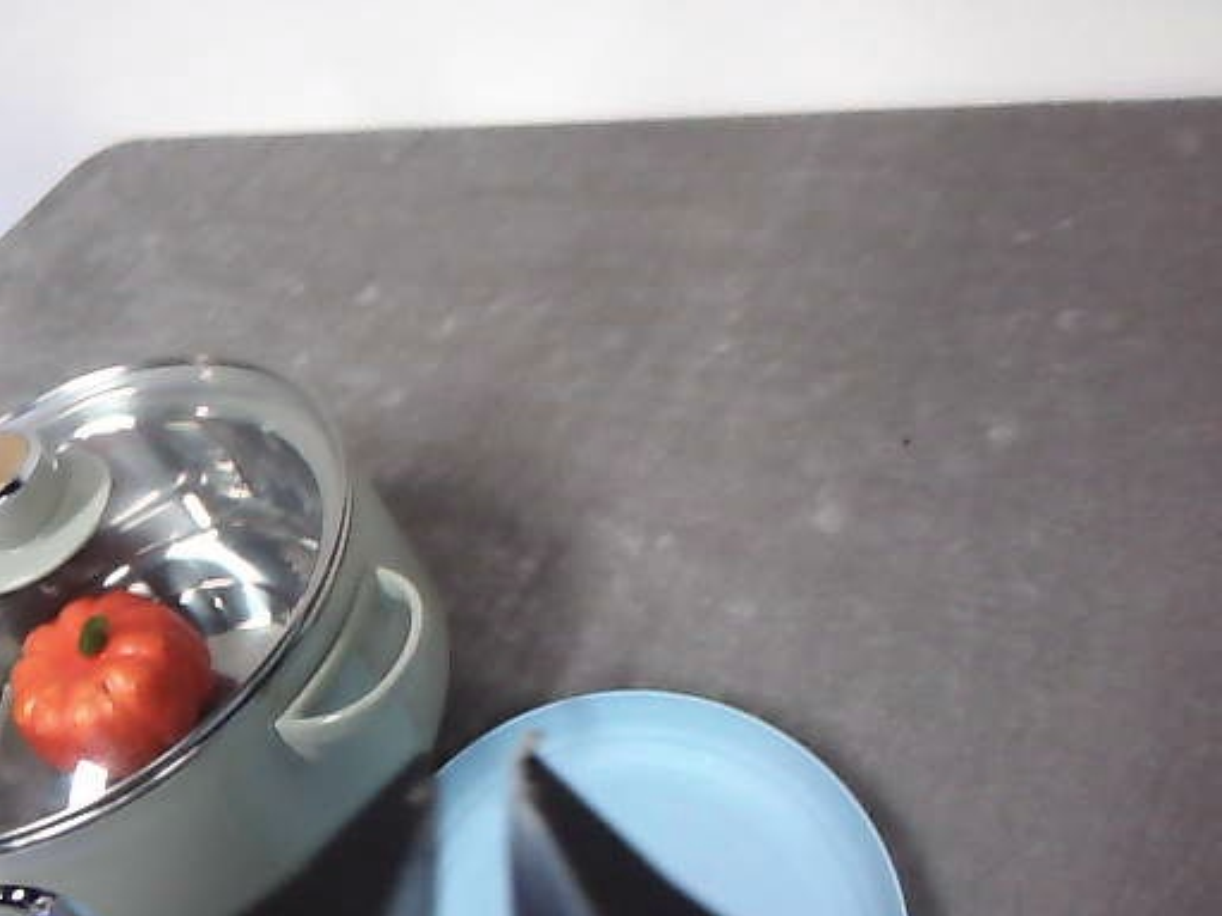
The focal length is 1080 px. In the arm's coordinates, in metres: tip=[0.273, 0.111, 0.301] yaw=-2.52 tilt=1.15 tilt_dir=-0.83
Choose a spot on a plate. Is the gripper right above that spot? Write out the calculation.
Plate: at (721, 838)
Spot straight below the gripper: below the picture
Offset right in the picture ≈ 0.030 m
Offset up in the picture ≈ 0.141 m
Picture right, in the arm's axes = (cos(yaw), sin(yaw)) = (cos(-2.52), sin(-2.52)) = (-0.813, -0.582)
Picture up, in the arm's axes = (-sin(yaw), cos(yaw)) = (0.582, -0.813)
Move = offset right * picture right + offset up * picture up = 0.030 * (-0.813, -0.582) + 0.141 * (0.582, -0.813) = (0.058, -0.132) m
New position = tip + move = (0.273, 0.111) + (0.058, -0.132) = (0.331, -0.021) m
Distance to move = sqrt(0.058^2 + (-0.132)^2) = 0.144 m
Lined up (within 0.02 m)? 0.144 >= 0.02, so no
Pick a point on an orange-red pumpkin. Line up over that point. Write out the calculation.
Orange-red pumpkin: at (108, 678)
Spot straight below the gripper: below the picture
Offset right in the picture ≈ -0.195 m
Offset up in the picture ≈ 0.189 m
Picture right, in the arm's axes = (cos(yaw), sin(yaw)) = (cos(-2.52), sin(-2.52)) = (-0.813, -0.582)
Picture up, in the arm's axes = (-sin(yaw), cos(yaw)) = (0.582, -0.813)
Move = offset right * picture right + offset up * picture up = -0.195 * (-0.813, -0.582) + 0.189 * (0.582, -0.813) = (0.269, -0.040) m
New position = tip + move = (0.273, 0.111) + (0.269, -0.040) = (0.542, 0.071) m
Distance to move = sqrt(0.269^2 + (-0.040)^2) = 0.272 m
Lined up already (within 0.02 m)? 0.272 >= 0.02, so no
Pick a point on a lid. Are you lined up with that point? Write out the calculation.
Lid: at (209, 479)
Spot straight below the gripper: below the picture
Offset right in the picture ≈ -0.176 m
Offset up in the picture ≈ 0.306 m
Picture right, in the arm's axes = (cos(yaw), sin(yaw)) = (cos(-2.52), sin(-2.52)) = (-0.813, -0.582)
Picture up, in the arm's axes = (-sin(yaw), cos(yaw)) = (0.582, -0.813)
Move = offset right * picture right + offset up * picture up = -0.176 * (-0.813, -0.582) + 0.306 * (0.582, -0.813) = (0.321, -0.146) m
New position = tip + move = (0.273, 0.111) + (0.321, -0.146) = (0.594, -0.035) m
Distance to move = sqrt(0.321^2 + (-0.146)^2) = 0.353 m
Lined up (within 0.02 m)? 0.353 >= 0.02, so no
